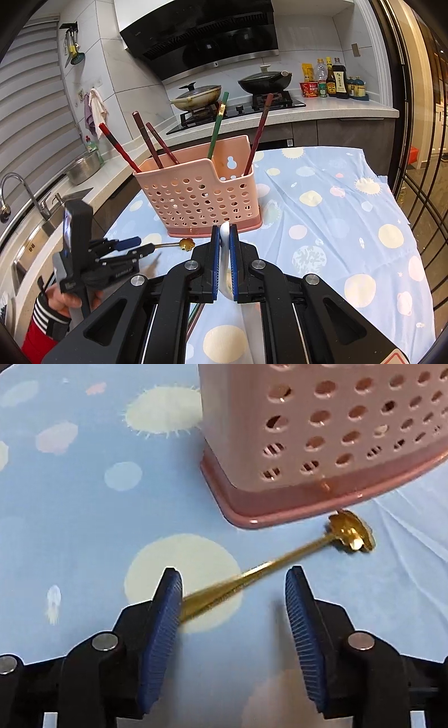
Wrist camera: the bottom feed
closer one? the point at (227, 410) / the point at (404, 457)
the point at (227, 410)

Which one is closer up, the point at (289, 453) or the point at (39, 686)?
the point at (39, 686)

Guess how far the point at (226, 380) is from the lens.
approximately 11.7 cm

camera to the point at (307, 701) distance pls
approximately 12.6 cm

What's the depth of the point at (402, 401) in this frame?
approximately 13.6 cm

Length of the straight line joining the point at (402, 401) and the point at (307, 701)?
approximately 13.8 cm

